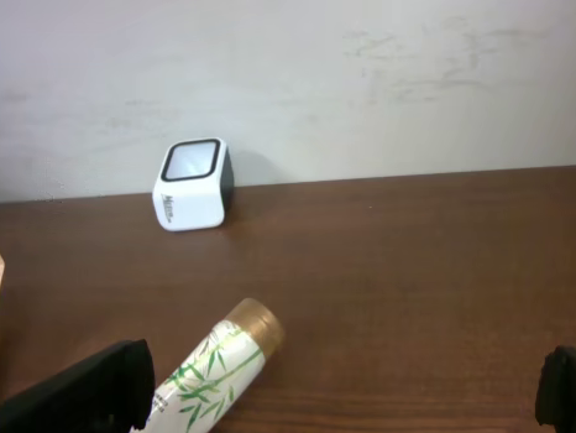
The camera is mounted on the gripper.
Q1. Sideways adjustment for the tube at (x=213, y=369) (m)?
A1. 0.086 meters left

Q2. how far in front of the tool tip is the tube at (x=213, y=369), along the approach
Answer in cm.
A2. 13.3 centimeters

